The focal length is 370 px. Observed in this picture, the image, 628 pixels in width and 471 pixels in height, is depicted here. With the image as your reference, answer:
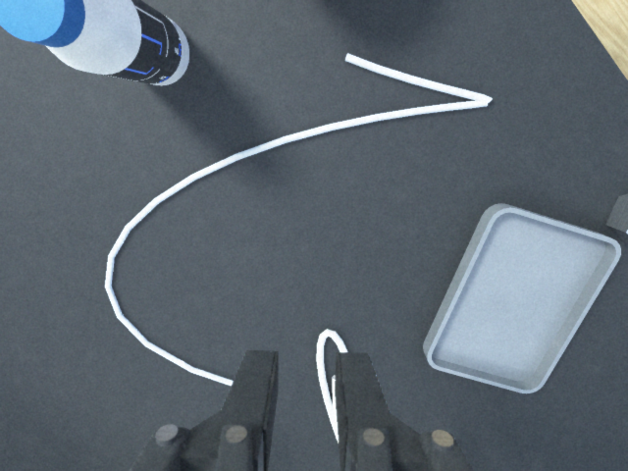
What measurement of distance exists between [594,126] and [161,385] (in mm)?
404

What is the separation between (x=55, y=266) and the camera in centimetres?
30.2

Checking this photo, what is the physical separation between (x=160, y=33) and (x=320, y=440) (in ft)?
1.152

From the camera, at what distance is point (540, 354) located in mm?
312

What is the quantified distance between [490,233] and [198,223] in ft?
0.736

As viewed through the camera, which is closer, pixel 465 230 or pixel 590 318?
pixel 465 230

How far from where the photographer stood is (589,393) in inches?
12.86

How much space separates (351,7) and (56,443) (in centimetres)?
46.2

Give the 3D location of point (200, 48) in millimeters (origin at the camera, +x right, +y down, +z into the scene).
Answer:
(-77, -127, 250)

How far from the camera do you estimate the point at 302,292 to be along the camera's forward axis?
0.997 ft

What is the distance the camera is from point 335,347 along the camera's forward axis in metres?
0.319

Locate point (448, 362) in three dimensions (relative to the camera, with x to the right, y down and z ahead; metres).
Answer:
(0.116, 0.109, 0.316)

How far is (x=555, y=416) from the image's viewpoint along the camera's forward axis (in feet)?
1.099

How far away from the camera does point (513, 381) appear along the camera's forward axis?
31.9 centimetres

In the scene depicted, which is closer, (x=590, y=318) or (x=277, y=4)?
(x=277, y=4)

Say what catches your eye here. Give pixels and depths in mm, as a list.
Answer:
- tray [518, 297]: 297 mm
- bottle [103, 36]: 165 mm

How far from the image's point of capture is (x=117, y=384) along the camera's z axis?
0.337 meters
